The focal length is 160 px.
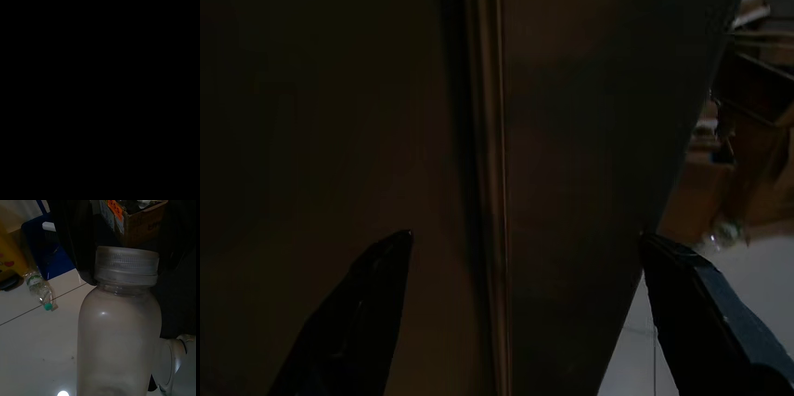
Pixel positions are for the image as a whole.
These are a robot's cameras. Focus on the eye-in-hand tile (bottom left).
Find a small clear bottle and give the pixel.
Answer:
[41,290]

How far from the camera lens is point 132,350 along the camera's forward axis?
0.323ft

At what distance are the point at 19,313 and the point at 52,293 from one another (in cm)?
13.2

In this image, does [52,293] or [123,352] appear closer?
[123,352]

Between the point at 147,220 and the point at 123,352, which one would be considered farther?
the point at 147,220

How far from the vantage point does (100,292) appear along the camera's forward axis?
91 mm

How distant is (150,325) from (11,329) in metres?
0.589

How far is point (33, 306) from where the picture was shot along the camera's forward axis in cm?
59.9

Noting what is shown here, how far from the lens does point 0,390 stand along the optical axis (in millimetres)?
502

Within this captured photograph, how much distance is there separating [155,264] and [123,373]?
0.240 ft

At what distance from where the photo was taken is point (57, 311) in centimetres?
58.0

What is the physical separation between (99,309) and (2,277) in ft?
2.059

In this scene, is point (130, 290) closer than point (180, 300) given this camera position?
Yes

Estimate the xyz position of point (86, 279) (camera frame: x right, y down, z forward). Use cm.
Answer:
(-0.6, -1.0, 8.9)

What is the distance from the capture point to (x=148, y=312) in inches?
3.59

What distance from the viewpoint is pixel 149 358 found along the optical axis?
10.9 centimetres

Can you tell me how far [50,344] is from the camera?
53.9cm

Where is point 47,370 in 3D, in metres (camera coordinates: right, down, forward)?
(-0.155, 0.221, 0.509)
